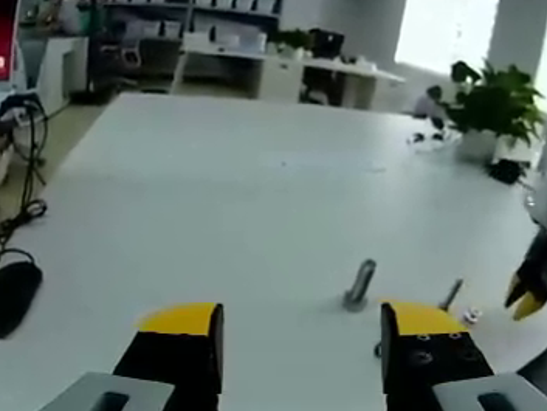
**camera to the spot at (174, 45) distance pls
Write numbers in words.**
Four hundred sixty-one centimetres

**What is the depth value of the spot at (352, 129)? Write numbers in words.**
One hundred six centimetres

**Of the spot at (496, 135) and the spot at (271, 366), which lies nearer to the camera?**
The spot at (271, 366)

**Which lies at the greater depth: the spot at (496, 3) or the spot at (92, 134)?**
The spot at (496, 3)

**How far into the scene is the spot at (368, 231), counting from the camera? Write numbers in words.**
Fifty-four centimetres

